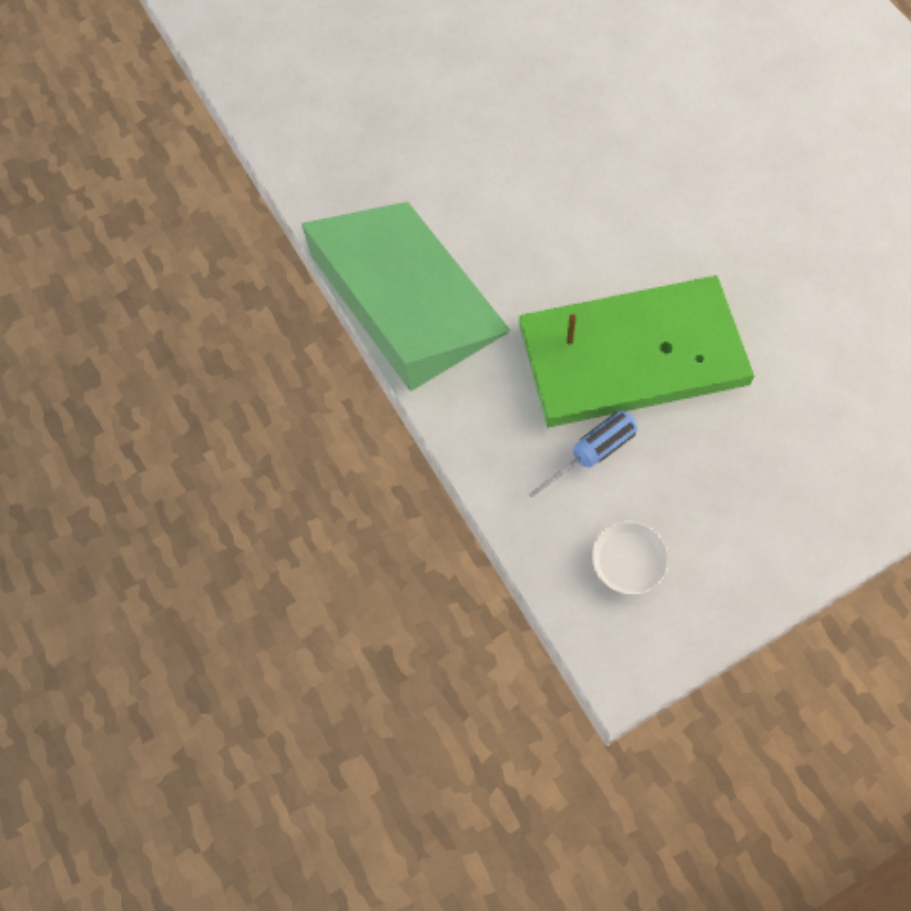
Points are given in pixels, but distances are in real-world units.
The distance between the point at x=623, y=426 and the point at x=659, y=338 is 81 mm.
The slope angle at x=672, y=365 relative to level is 0 deg.
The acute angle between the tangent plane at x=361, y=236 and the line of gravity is 65 deg.
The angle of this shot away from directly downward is 24 deg.
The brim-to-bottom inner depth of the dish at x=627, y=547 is 7 mm.
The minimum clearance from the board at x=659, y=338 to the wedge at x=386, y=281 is 7 mm.
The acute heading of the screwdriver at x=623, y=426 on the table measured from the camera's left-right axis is 38 deg.
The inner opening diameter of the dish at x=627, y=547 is 51 mm.
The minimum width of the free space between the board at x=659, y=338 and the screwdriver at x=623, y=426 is 4 mm.
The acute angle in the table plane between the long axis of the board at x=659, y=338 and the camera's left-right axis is 12 deg.
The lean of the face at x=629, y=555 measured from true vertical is 90 deg.
